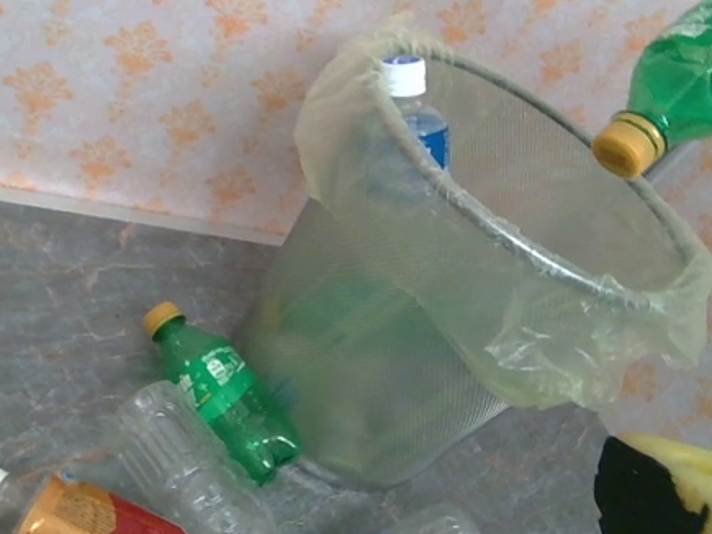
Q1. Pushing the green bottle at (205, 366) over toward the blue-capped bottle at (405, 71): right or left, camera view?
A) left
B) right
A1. B

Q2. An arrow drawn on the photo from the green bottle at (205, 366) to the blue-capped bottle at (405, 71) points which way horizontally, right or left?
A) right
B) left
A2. A

